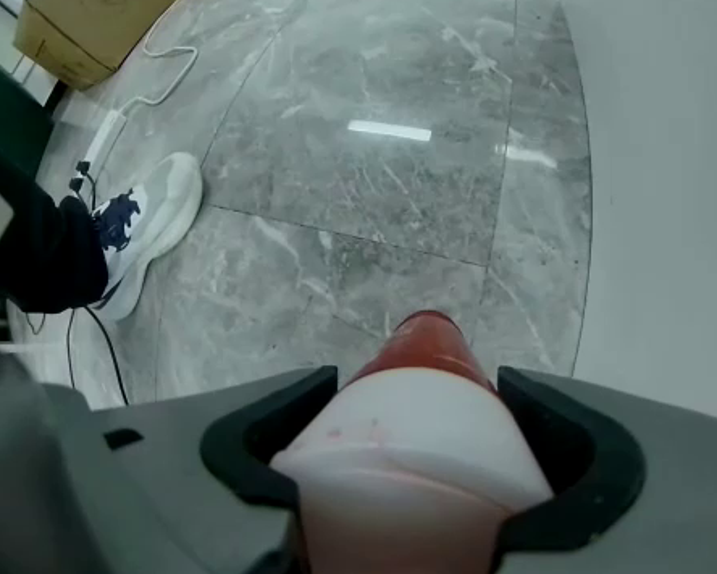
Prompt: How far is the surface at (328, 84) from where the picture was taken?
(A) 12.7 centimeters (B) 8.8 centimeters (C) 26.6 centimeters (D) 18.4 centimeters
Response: (C)

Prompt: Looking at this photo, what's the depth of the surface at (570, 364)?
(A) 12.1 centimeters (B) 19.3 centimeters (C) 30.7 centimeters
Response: (B)

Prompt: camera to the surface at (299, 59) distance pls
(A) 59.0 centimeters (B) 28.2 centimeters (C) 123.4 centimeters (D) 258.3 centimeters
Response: (B)

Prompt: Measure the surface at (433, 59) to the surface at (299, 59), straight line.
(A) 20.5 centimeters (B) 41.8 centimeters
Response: (A)

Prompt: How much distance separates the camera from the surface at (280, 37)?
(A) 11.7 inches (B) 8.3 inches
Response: (A)

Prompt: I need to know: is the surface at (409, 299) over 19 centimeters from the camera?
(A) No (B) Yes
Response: (B)

